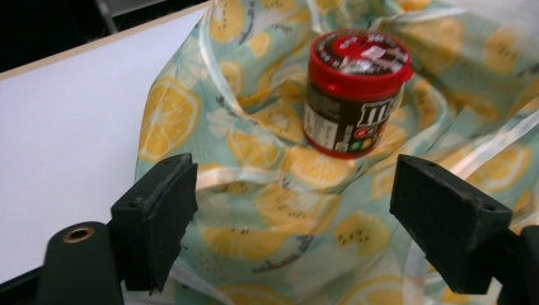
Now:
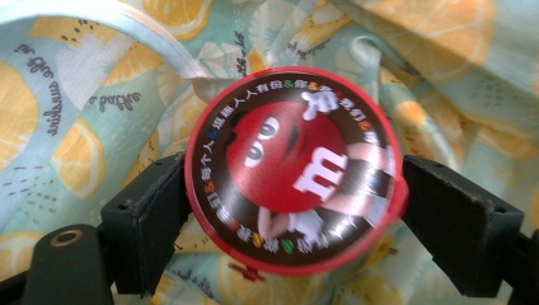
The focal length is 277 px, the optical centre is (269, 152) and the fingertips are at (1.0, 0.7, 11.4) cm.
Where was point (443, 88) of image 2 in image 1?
[442, 77]
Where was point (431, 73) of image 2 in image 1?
[435, 67]
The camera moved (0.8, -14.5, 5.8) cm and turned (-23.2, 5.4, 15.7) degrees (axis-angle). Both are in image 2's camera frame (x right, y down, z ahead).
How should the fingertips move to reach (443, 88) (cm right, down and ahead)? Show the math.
Match in image 1: (442, 77)
Lens distortion: small
With the camera's turn undone = (442, 77) rotated by (23.2, -5.4, -15.7) degrees = (399, -112)
Parallax in y = -112 - 88 = -200 px
Pixels from centre = -112 - 152 = -264 px
Depth = (focal length * move down - pixels from centre * move ahead) / parallax = (277 * (-14.5) - (-264) * 5.8) / (-200) = (-4016.5 - (-1531.2)) / (-200) = -2485.3 / (-200) = 12.4 cm
Right of the camera = (x - centre x) * depth / focal length = (443 - 269) * 12.4 / 277 = 7.8 cm
Down from the camera = (y - centre y) * depth / focal length = (88 - 152) * 12.4 / 277 = -2.9 cm
From the fingertips = (right, down, depth) - fingertips = (7.8, -2.9, 12.4) - (1.0, 0.7, 11.4) = (6.8, -3.6, 1.0) cm
Would closing now pinch that exact spot? no
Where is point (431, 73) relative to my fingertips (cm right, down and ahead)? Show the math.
Match in image 1: (435, 67)
Lens distortion: small
With the camera's turn undone = (435, 67) rotated by (23.2, -5.4, -15.7) degrees = (390, -126)
Parallax in y = -126 - 73 = -199 px
Pixels from centre = -126 - 152 = -278 px
Depth = (focal length * move down - pixels from centre * move ahead) / parallax = (277 * (-14.5) - (-278) * 5.8) / (-199) = (-4016.5 - (-1612.4)) / (-199) = -2404.1 / (-199) = 12.1 cm
Right of the camera = (x - centre x) * depth / focal length = (431 - 269) * 12.1 / 277 = 7.1 cm
Down from the camera = (y - centre y) * depth / focal length = (73 - 152) * 12.1 / 277 = -3.5 cm
From the fingertips = (right, down, depth) - fingertips = (7.1, -3.5, 12.1) - (1.0, 0.7, 11.4) = (6.1, -4.2, 0.7) cm
Would closing now pinch that exact spot? no
